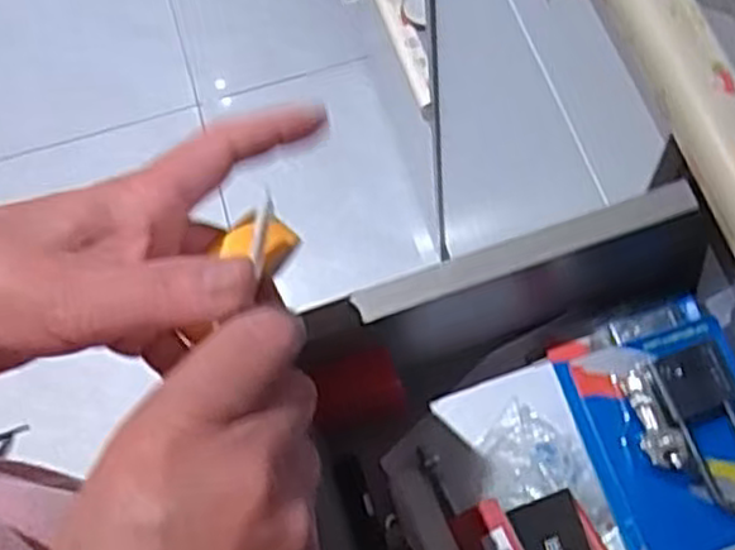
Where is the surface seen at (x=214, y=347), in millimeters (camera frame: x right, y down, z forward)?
(-43, 20, 251)

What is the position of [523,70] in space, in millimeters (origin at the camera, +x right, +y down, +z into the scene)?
(178, -235, 1005)

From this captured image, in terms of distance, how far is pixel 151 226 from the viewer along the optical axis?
300 mm

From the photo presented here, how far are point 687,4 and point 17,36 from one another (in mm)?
1720

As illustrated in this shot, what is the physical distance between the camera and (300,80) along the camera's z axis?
168.8 centimetres

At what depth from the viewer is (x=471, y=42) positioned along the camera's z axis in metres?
0.98

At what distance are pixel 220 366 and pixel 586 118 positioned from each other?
0.86 metres

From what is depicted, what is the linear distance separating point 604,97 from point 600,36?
8.7cm

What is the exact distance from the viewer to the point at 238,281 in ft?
0.84

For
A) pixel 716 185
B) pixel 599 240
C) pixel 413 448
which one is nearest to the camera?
pixel 716 185

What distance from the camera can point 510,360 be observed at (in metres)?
0.49

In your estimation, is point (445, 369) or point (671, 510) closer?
point (671, 510)

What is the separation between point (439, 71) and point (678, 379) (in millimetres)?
676

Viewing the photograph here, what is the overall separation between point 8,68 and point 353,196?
796 millimetres

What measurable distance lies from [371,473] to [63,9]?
1.66 metres

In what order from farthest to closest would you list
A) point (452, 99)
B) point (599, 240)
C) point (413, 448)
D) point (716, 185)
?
1. point (452, 99)
2. point (413, 448)
3. point (599, 240)
4. point (716, 185)

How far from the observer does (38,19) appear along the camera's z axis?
1862mm

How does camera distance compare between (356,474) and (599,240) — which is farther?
(356,474)

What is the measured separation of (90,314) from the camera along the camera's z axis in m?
0.27

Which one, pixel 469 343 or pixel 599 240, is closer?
pixel 599 240

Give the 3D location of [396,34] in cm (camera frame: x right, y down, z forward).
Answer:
(3.9, -31.5, 116.5)

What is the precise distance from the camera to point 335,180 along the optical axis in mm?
1622

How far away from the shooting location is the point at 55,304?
0.870 ft
